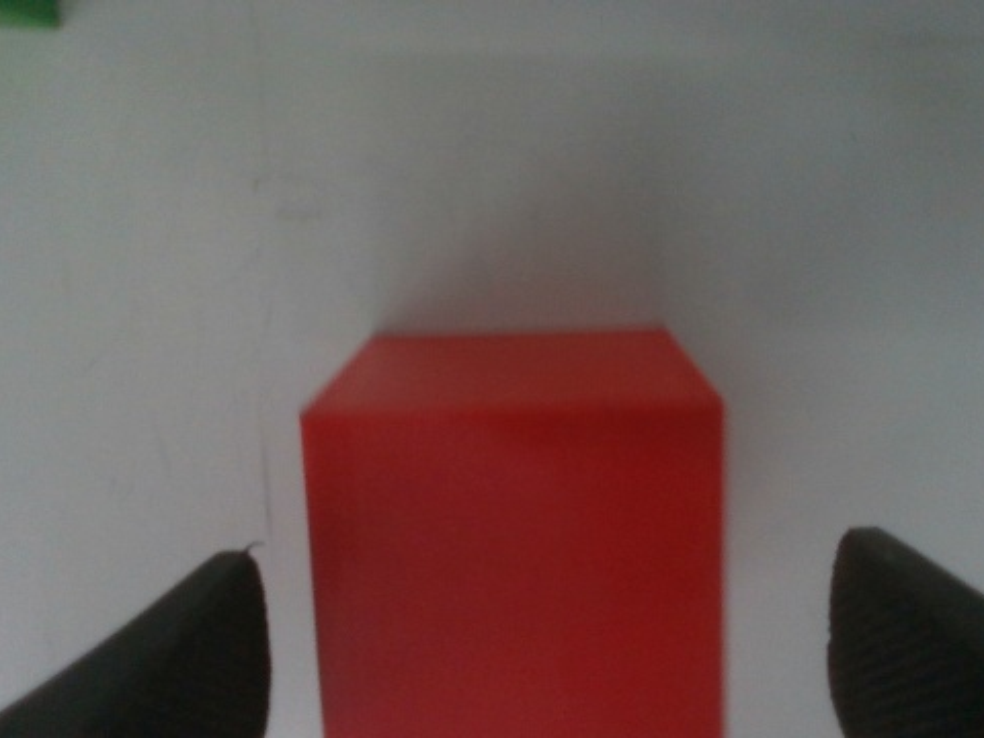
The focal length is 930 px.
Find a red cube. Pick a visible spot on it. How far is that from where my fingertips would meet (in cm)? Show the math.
Where the fingertips would meet: pixel (560, 596), depth ≈ 11.9 cm
Red cube: pixel (511, 536), depth ≈ 11.5 cm
Ahead = object depth - fingertip depth = 11.5 - 11.9 = -0.4 cm
Right of the fingertips ≈ -0.6 cm
Down from the fingertips ≈ -0.8 cm
Total distance = √(ahead² + right² + down²) = √((-0.4)² + (-0.6)² + (-0.8)²) = 1.1 cm
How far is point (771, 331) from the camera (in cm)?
15.2
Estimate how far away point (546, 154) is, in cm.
14.7
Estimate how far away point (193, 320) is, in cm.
15.4
